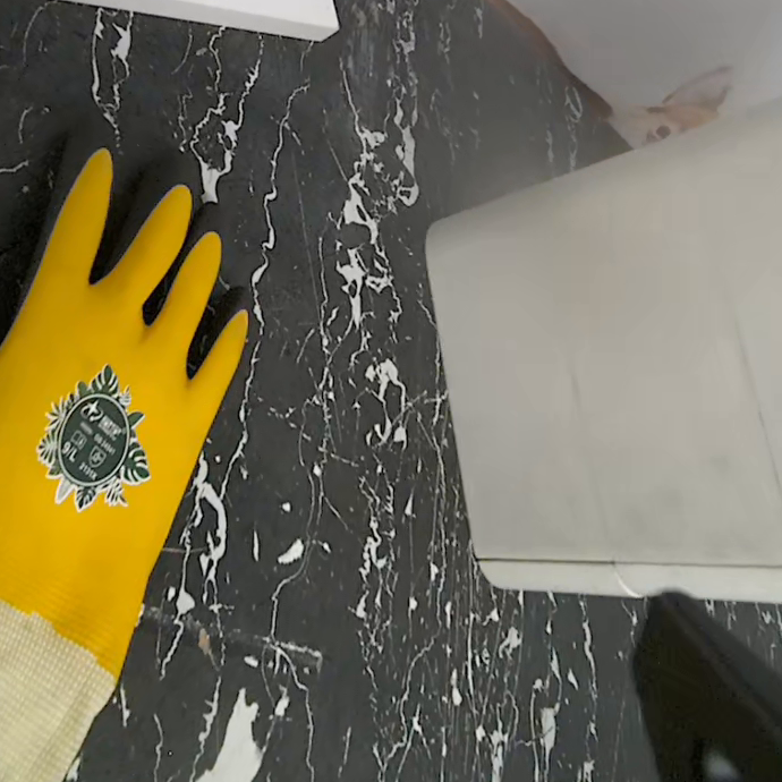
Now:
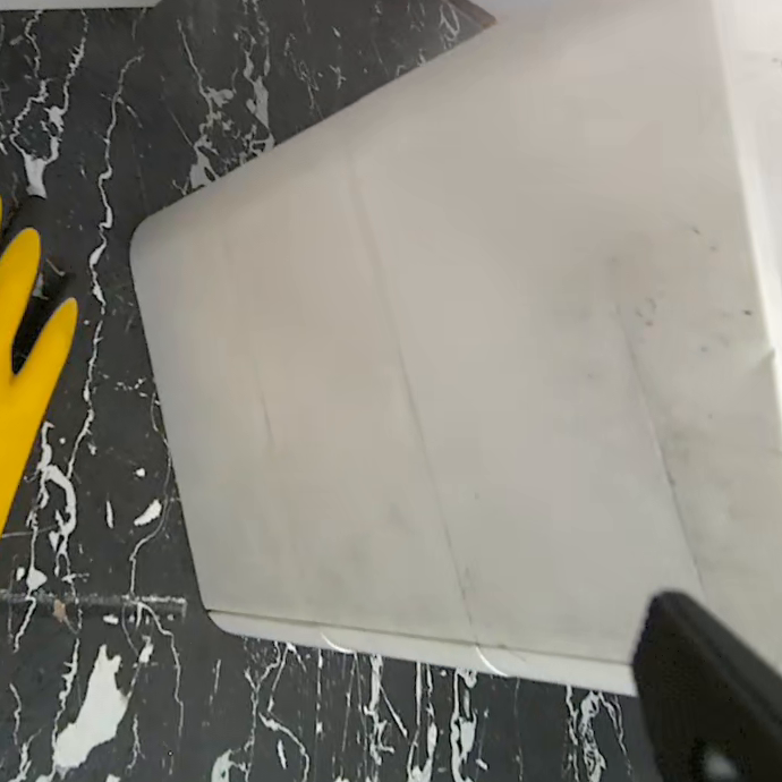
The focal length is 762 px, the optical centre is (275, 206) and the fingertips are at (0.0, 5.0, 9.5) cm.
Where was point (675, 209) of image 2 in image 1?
out of view
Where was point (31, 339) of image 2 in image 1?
[205, 346]
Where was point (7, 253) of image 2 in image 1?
[192, 253]
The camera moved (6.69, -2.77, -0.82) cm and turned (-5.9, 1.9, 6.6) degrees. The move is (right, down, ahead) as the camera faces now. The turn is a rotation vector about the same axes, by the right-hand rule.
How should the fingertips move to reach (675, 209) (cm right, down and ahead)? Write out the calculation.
Match in image 1: out of view, so can't triangulate
Depth ≈ 18.8 cm
Right of the camera = (x - centre x) * depth / focal length = (675 - 275) * 18.8 / 762 = 9.9 cm
Down from the camera = (y - centre y) * depth / focal length = (209 - 206) * 18.8 / 762 = 0.1 cm
Offset = (right, down, depth) - fingertips = (9.9, 0.1, 18.8) - (0.0, 5.0, 9.5) = (9.9, -4.9, 9.3) cm
Between the fingers? no
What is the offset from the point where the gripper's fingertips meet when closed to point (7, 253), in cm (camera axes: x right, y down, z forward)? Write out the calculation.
Match in image 1: (192, 253)
Lens distortion: small
Corrected for the turn = (192, 253) rotated by (5.9, -1.9, -6.6) degrees = (168, 185)
Parallax in x = 168 - 7 = 161 px
Pixels from centre = 168 - 275 = -107 px
Depth = (focal length * move right - pixels from centre * move ahead) / parallax = (762 * 6.69 - (-107) * (-0.82)) / 161 = (5097.78 - 87.74) / 161 = 5010.04 / 161 = 31.1 cm
Right of the camera = (x - centre x) * depth / focal length = (7 - 275) * 31.1 / 762 = -10.9 cm
Down from the camera = (y - centre y) * depth / focal length = (253 - 206) * 31.1 / 762 = 1.9 cm
Offset = (right, down, depth) - fingertips = (-10.9, 1.9, 31.1) - (0.0, 5.0, 9.5) = (-10.9, -3.1, 21.6) cm
Between the fingers? no
